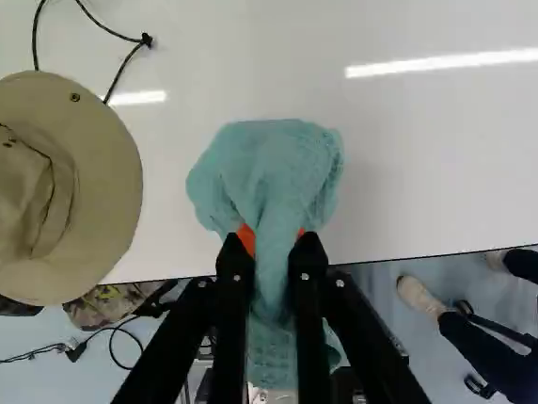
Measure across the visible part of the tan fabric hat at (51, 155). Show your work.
Real span: about 31.5 cm
Endpoints: (51, 73), (51, 304)
Span in pixels = 304 - 73 = 231 px
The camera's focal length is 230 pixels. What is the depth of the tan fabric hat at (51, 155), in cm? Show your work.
Distance = focal length * real span / span in pixels = 230 * 31.5 / 231 = 31.4 cm
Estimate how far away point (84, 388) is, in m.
1.183
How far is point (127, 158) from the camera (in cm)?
29.6
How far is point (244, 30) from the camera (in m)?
0.295
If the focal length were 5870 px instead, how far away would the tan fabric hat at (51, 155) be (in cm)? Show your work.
Distance = focal length * real span / span in pixels = 5870 * 31.5 / 231 = 800.5 cm
